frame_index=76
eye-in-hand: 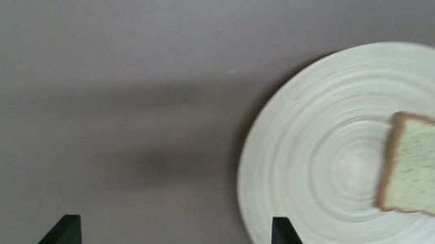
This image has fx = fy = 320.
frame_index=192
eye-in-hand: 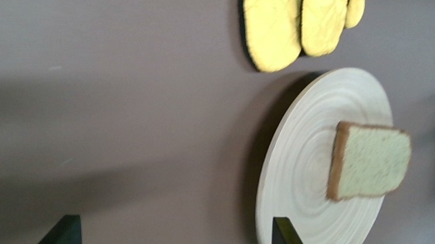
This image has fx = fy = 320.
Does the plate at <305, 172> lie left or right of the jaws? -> Right
